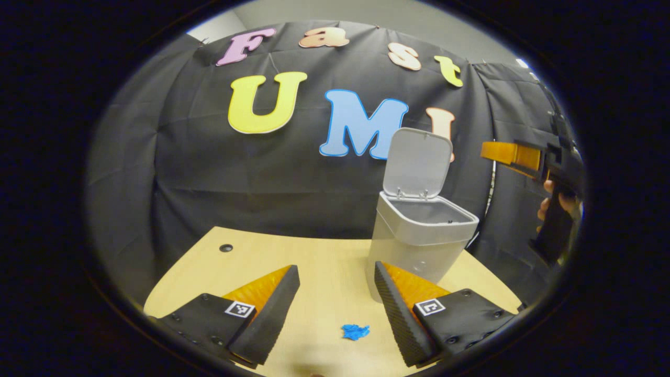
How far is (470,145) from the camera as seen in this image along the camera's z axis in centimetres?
70.9

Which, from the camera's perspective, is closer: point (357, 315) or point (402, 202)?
point (357, 315)

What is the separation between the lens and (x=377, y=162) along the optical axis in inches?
28.44

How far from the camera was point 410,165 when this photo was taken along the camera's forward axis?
17.01 inches

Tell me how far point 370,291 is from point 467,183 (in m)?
0.887

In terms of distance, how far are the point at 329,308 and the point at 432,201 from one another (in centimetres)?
45.8

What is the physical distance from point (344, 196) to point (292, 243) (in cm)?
32.0

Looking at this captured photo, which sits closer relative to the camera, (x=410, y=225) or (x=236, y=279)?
(x=410, y=225)

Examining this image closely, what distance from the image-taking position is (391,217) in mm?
340

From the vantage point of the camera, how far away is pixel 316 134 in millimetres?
655

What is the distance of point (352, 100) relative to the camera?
0.628m

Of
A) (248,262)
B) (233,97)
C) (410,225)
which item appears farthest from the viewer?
(233,97)

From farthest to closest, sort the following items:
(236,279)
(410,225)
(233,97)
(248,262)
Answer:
(233,97), (248,262), (236,279), (410,225)

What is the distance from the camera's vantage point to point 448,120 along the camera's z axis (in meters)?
0.673

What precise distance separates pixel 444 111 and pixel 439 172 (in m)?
0.555

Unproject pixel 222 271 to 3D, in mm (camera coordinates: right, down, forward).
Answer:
(-351, 283, 390)

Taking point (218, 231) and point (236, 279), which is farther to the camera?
point (218, 231)

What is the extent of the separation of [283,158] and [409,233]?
57.0 cm

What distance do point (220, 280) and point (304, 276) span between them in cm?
26.7

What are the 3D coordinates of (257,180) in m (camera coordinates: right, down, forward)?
(-0.322, -0.061, 0.661)

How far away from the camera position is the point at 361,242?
2.210 feet

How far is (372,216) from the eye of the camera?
30.88 inches

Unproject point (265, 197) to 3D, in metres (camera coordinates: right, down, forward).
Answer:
(-0.293, 0.021, 0.685)
